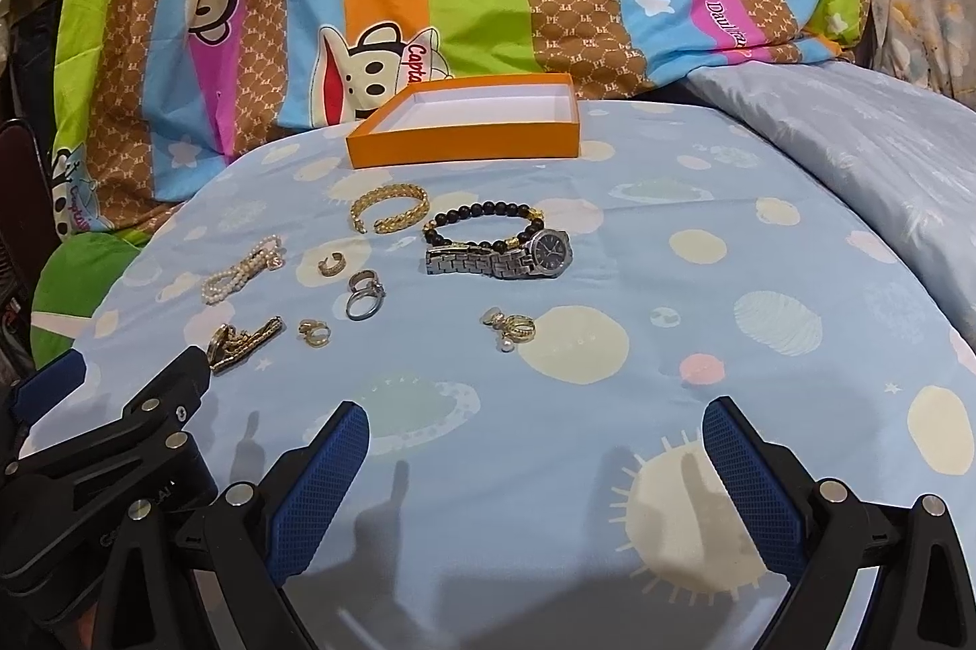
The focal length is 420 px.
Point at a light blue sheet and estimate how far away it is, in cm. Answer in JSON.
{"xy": [535, 534], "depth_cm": 12.2}
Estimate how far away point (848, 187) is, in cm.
26.6
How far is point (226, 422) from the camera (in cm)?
15.3
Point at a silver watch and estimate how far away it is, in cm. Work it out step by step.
Location: (543, 255)
Edge pixels: (425, 259), (572, 252)
Span in pixels = √((572 − 425)² + (259 − 252)²) = 147 px
Physical span ≈ 8.2 cm
Depth = focal length × physical span ÷ span in pixels = 420 × 8.2 ÷ 147 = 23.4 cm
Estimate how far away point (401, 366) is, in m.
0.179
